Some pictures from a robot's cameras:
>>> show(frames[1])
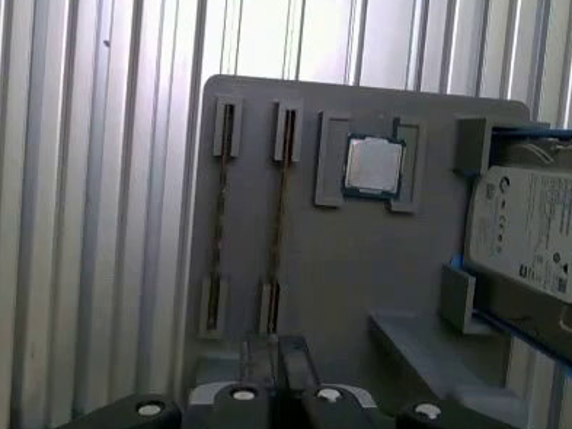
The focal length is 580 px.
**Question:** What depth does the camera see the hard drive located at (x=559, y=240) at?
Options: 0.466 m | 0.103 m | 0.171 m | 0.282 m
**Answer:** 0.282 m

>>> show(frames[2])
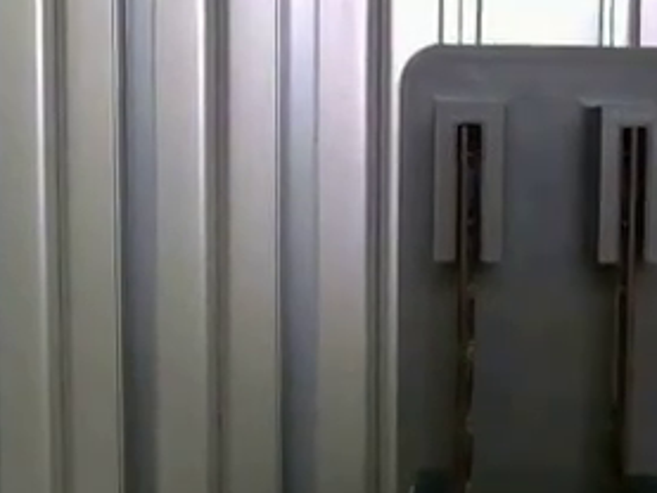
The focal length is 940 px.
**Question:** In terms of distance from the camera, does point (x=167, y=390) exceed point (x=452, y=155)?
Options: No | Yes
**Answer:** Yes

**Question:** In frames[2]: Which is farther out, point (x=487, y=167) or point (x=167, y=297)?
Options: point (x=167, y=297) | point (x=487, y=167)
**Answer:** point (x=167, y=297)

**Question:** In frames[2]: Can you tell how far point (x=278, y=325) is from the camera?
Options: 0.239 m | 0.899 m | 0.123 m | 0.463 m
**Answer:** 0.239 m

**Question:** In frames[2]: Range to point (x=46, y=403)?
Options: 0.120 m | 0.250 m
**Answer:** 0.250 m

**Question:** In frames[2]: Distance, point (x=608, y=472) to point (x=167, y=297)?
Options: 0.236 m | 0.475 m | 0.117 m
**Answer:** 0.117 m

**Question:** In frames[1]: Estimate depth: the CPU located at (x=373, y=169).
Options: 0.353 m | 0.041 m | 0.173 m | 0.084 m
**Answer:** 0.353 m

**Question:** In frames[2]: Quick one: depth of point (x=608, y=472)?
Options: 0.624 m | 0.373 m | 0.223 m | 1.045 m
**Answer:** 0.223 m

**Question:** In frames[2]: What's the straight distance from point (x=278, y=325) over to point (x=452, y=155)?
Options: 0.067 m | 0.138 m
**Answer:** 0.067 m

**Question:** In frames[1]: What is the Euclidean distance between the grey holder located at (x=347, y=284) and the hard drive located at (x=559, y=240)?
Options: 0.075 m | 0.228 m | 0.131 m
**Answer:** 0.131 m

